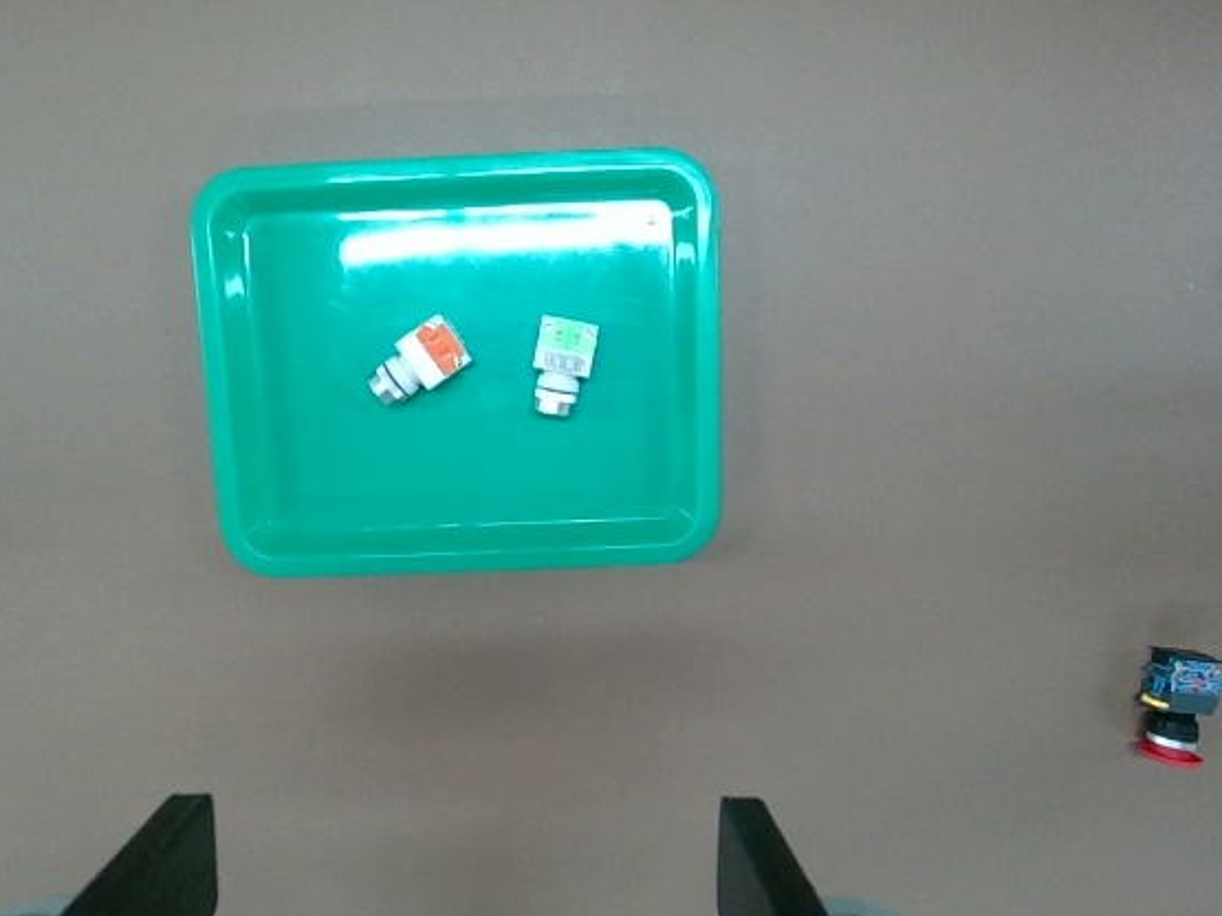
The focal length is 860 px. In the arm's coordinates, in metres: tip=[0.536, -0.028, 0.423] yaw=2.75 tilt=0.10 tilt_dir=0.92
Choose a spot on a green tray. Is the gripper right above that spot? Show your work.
Green tray: at (322, 465)
Going straight down, the gripper lands at: (526, 467)
Gap right in the image ≈ -0.140 m
Gap up in the image ≈ 0.004 m
Image right, in the arm's axes = (cos(yaw), sin(yaw)) = (cos(2.75), sin(2.75)) = (-0.924, 0.382)
Image up, in the arm's axes = (-sin(yaw), cos(yaw)) = (-0.382, -0.924)
Move = gap right · image right + gap up · image up = -0.140 · (-0.924, 0.382) + 0.004 · (-0.382, -0.924) = (0.128, -0.057) m
Target = tip + move = (0.536, -0.028) + (0.128, -0.057) = (0.664, -0.085) m
Length of the move = √(0.128² + (-0.057)²) = 0.140 m
Lined up (within 0.02 m)? 0.140 ≥ 0.02, so no
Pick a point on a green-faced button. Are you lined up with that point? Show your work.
Green-faced button: at (564, 364)
Going straight down, the gripper lands at: (526, 467)
Gap right in the image ≈ 0.026 m
Gap up in the image ≈ 0.070 m
Image right, in the arm's axes = (cos(yaw), sin(yaw)) = (cos(2.75), sin(2.75)) = (-0.924, 0.382)
Image up, in the arm's axes = (-sin(yaw), cos(yaw)) = (-0.382, -0.924)
Move = gap right · image right + gap up · image up = 0.026 · (-0.924, 0.382) + 0.070 · (-0.382, -0.924) = (-0.051, -0.055) m
Target = tip + move = (0.536, -0.028) + (-0.051, -0.055) = (0.485, -0.083) m
Length of the move = √((-0.051)² + (-0.055)²) = 0.075 m
Lined up (within 0.02 m)? 0.075 ≥ 0.02, so no
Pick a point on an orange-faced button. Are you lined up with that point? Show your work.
Orange-faced button: at (419, 364)
Going straight down, the gripper lands at: (526, 467)
Gap right in the image ≈ -0.066 m
Gap up in the image ≈ 0.072 m
Image right, in the arm's axes = (cos(yaw), sin(yaw)) = (cos(2.75), sin(2.75)) = (-0.924, 0.382)
Image up, in the arm's axes = (-sin(yaw), cos(yaw)) = (-0.382, -0.924)
Move = gap right · image right + gap up · image up = -0.066 · (-0.924, 0.382) + 0.072 · (-0.382, -0.924) = (0.033, -0.092) m
Target = tip + move = (0.536, -0.028) + (0.033, -0.092) = (0.569, -0.120) m
Length of the move = √(0.033² + (-0.092)²) = 0.098 m
Lined up (within 0.02 m)? 0.098 ≥ 0.02, so no
